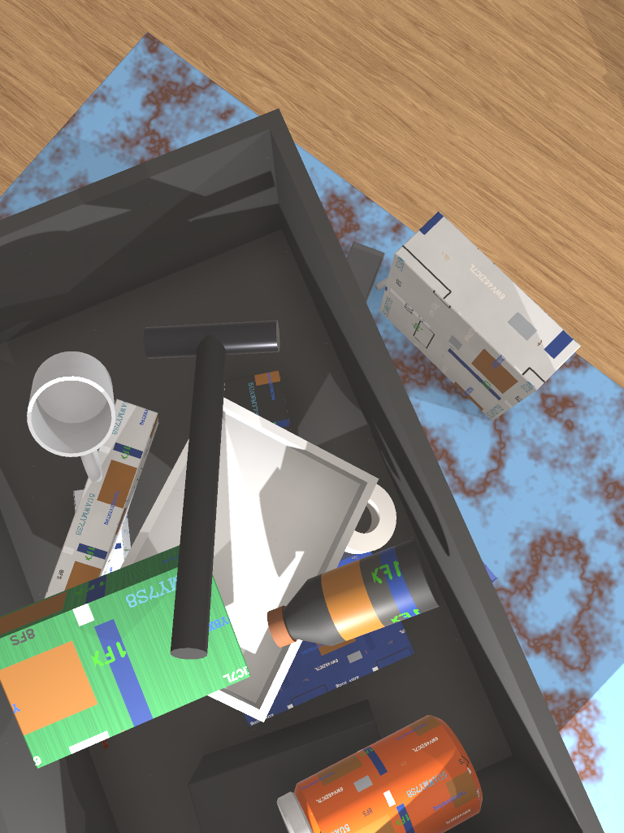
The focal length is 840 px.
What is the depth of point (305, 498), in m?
0.73
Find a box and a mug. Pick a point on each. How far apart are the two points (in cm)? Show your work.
Box: pixel (472, 319), depth: about 69.1 cm
Mug: pixel (72, 408), depth: about 71.9 cm
Difference across the image: about 34.4 cm
Depth difference = 71.9 - 69.1 = 2.8 cm
Distance = sqrt(difference across the image^2 + depth difference^2) = sqrt(34.4^2 + 2.8^2) = 34.5 cm
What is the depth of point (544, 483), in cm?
84.7
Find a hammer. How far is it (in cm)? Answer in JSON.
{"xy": [203, 461], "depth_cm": 62.4}
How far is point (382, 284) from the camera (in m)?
0.87
